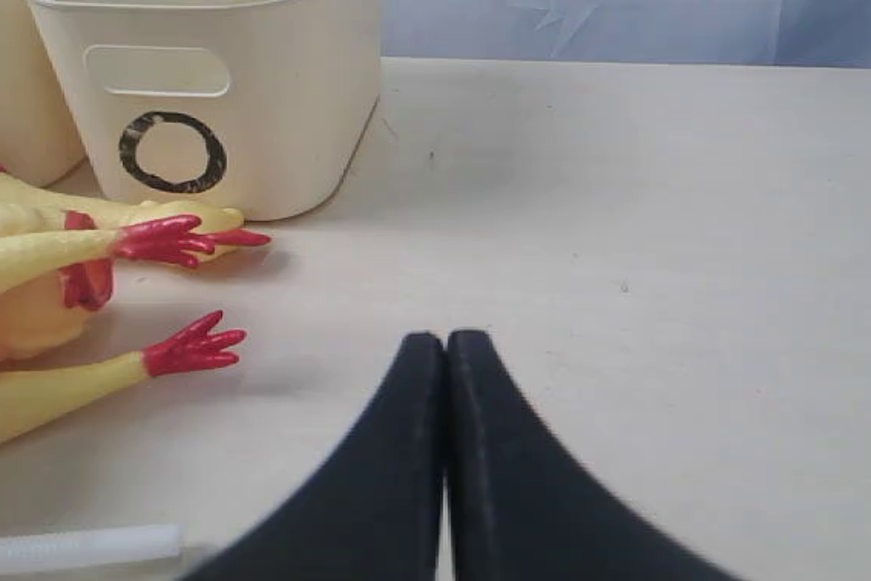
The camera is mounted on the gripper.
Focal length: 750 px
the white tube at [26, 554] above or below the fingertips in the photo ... Below
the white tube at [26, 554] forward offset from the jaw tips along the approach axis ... 113 mm
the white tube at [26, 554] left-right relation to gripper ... Left
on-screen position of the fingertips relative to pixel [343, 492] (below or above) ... Above
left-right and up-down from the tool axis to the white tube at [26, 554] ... Left 151 mm, down 152 mm
